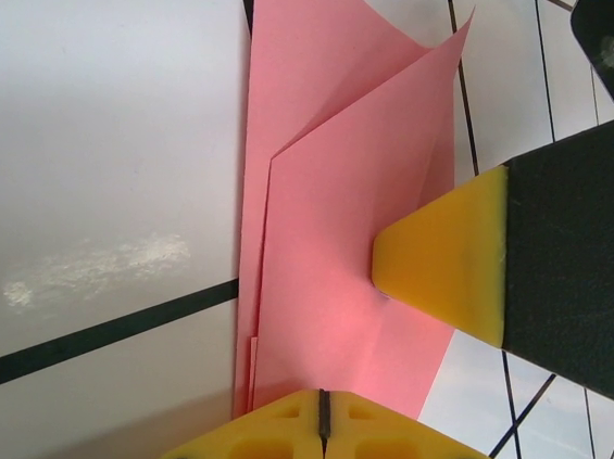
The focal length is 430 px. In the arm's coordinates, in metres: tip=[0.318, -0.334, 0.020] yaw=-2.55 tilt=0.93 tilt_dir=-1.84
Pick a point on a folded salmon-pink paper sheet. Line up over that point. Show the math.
Folded salmon-pink paper sheet: pixel (342, 243)
Spot straight below the gripper: (288, 403)
Offset right in the image ≈ 0.017 m
Offset up in the image ≈ 0.040 m
Image right, in the arm's axes = (cos(yaw), sin(yaw)) = (cos(-2.55), sin(-2.55)) = (-0.830, -0.558)
Image up, in the arm's axes = (-sin(yaw), cos(yaw)) = (0.558, -0.830)
Move = offset right × image right + offset up × image up = 0.017 × (-0.830, -0.558) + 0.040 × (0.558, -0.830) = (0.008, -0.043) m
Goal = tip + move = (0.318, -0.334) + (0.008, -0.043) = (0.326, -0.377) m
Length of the move = √(0.008² + (-0.043)²) = 0.044 m
Already lined up (within 0.02 m)? 0.044 ≥ 0.02, so no
